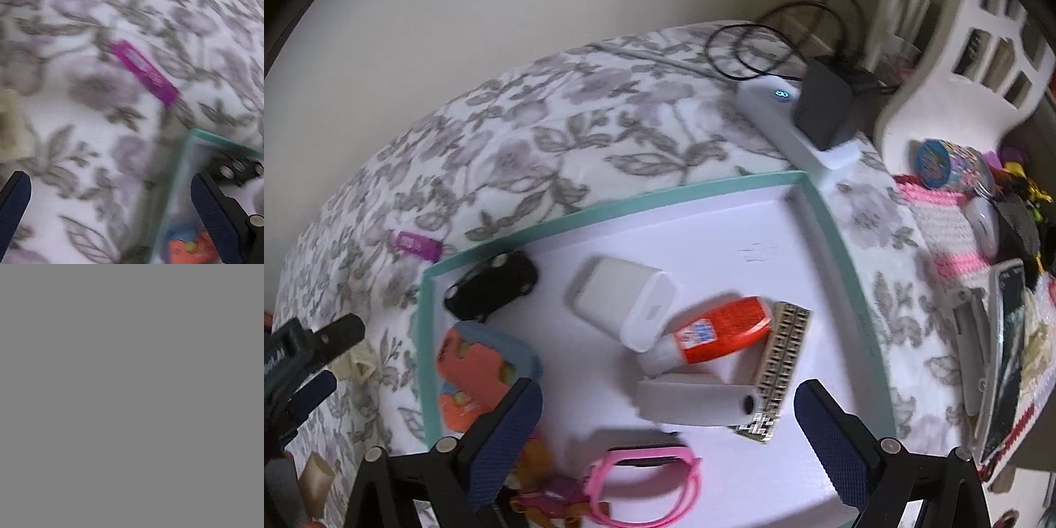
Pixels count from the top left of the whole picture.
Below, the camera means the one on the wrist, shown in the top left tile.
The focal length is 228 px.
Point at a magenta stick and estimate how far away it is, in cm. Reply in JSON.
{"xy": [146, 72], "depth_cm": 21.5}
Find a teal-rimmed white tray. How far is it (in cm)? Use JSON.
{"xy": [168, 200], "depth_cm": 16.8}
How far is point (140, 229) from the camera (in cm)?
18.0
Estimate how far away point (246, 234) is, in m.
0.063
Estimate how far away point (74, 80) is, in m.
0.211
